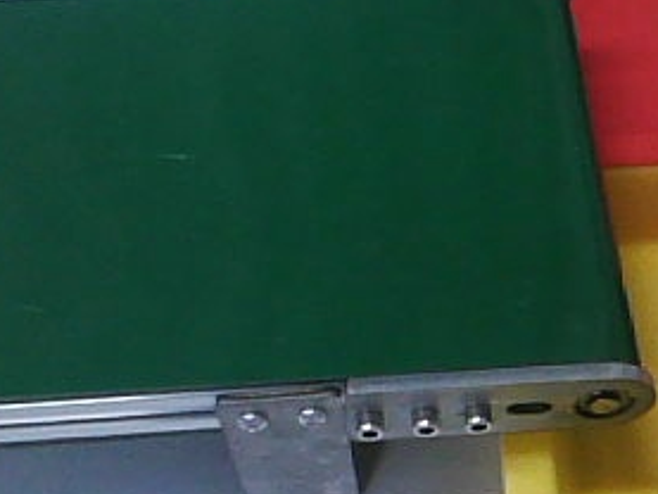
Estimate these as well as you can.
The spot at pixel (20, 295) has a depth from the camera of 32.3 cm.
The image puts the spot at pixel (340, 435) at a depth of 31.6 cm.
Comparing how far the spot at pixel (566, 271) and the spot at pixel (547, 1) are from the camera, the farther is the spot at pixel (547, 1).
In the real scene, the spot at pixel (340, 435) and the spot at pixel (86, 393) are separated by 6.8 cm, point to point.
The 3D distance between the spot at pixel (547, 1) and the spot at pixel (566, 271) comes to 10.3 cm.
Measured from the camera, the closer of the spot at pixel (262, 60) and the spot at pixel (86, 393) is the spot at pixel (86, 393).
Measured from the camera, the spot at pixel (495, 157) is 33.9 cm away.
